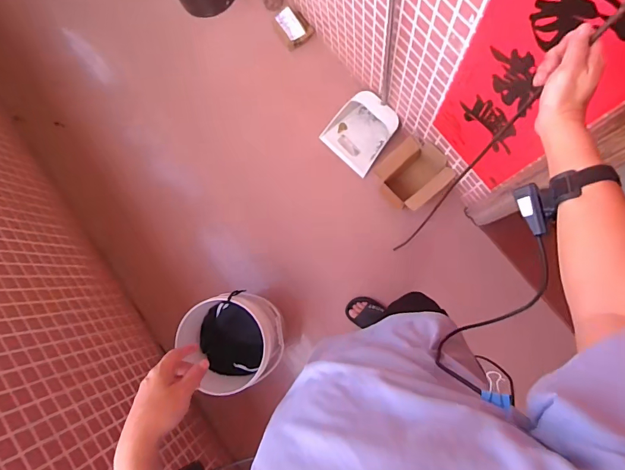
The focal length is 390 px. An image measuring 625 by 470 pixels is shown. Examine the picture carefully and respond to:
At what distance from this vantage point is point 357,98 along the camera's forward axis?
1566 millimetres

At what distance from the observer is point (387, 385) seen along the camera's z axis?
0.412 meters

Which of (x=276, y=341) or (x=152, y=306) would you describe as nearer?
(x=276, y=341)

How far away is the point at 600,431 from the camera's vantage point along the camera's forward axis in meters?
0.260

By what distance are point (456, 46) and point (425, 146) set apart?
1.948 feet

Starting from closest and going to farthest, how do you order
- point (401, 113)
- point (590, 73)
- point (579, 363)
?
1. point (579, 363)
2. point (590, 73)
3. point (401, 113)

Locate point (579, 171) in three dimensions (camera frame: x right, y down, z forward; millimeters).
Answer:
(312, -75, 457)

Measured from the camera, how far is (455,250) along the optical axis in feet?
4.832

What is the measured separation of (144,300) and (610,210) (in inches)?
68.49

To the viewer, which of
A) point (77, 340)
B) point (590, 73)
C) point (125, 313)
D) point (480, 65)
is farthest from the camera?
point (125, 313)

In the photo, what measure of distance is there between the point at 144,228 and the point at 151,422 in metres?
1.585

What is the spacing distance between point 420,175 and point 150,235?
4.268 ft

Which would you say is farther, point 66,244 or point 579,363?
point 66,244

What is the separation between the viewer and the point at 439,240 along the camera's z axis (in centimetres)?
151.7

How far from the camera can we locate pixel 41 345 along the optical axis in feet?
3.763

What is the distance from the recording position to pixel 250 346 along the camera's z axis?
1.395m

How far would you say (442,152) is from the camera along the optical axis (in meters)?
1.381

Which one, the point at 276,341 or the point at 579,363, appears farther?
the point at 276,341

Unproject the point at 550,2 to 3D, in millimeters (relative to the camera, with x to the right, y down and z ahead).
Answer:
(368, -360, 604)

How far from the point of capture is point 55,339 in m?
1.203

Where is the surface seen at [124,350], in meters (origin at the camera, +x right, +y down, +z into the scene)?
(-0.701, 0.431, 1.455)

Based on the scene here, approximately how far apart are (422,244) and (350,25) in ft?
2.787

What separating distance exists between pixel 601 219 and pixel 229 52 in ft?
7.452
